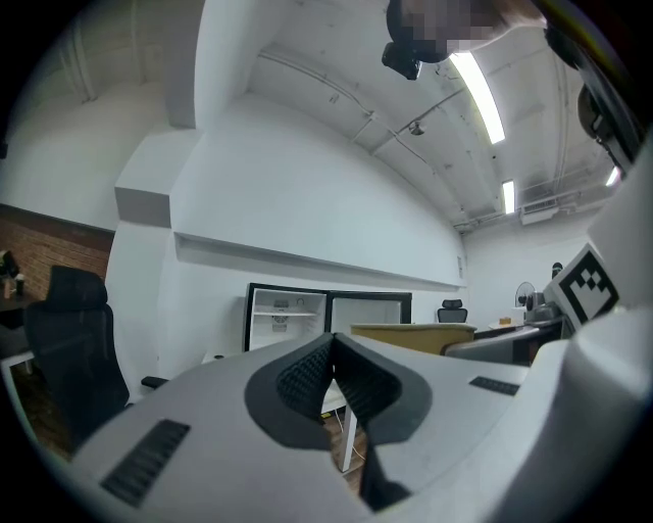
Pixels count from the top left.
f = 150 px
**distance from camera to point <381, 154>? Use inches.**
72.9 in.

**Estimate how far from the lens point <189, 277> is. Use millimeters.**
804 mm.

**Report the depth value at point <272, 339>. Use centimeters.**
81.6 cm.

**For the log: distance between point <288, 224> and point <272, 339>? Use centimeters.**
76.8 cm.

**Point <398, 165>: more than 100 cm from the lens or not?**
Yes.

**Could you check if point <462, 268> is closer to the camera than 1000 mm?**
No.

